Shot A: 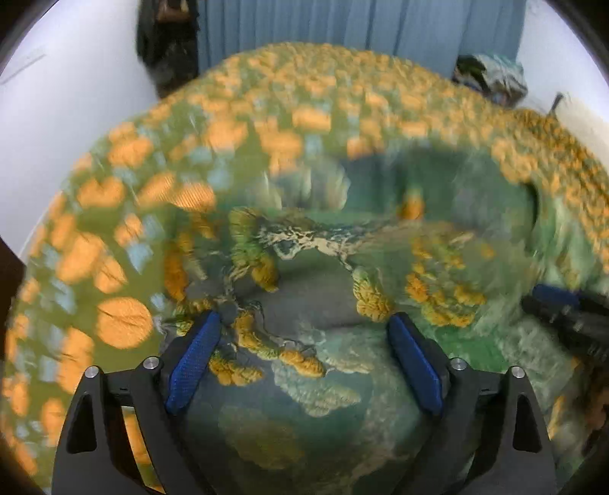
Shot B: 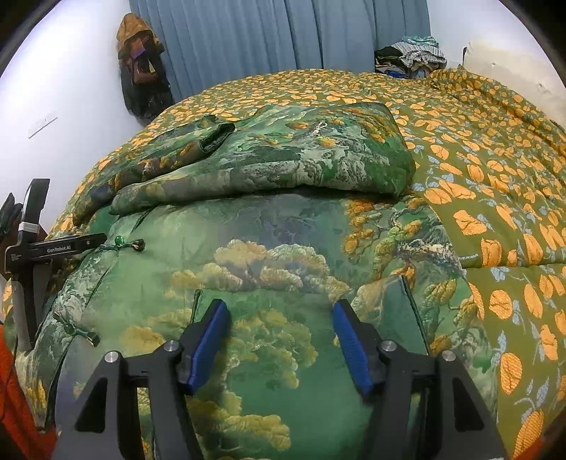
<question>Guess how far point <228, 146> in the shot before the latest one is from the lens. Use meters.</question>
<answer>0.209 m</answer>
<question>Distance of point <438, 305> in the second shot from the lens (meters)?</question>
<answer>0.090 m</answer>
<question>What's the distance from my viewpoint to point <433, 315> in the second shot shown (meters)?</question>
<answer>0.088 m</answer>
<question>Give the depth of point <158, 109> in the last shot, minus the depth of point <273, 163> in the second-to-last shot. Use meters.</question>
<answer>1.542 m</answer>
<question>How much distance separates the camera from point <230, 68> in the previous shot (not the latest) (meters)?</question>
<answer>0.419 m</answer>
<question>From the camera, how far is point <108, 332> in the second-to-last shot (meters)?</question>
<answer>0.095 m</answer>
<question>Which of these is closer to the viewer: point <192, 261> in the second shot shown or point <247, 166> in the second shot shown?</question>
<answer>Point <192, 261> in the second shot shown</answer>
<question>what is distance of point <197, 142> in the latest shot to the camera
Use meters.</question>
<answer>0.239 m</answer>
